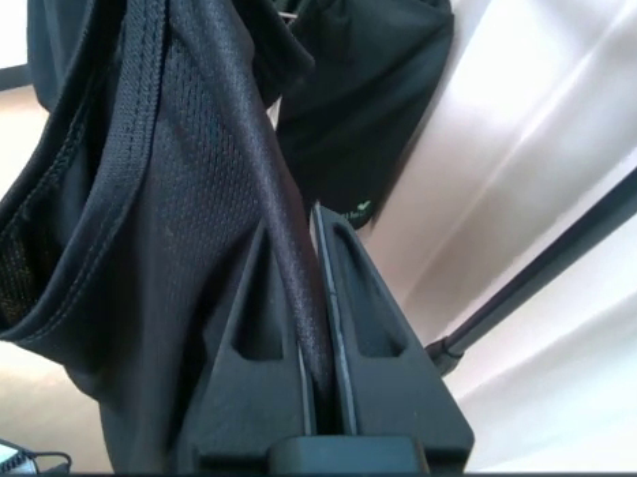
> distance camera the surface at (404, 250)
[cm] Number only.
76.8
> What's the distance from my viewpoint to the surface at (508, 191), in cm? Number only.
61.2
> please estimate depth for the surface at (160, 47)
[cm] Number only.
10.2
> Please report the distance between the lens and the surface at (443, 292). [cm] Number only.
75.2
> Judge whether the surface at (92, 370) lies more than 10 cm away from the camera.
Yes
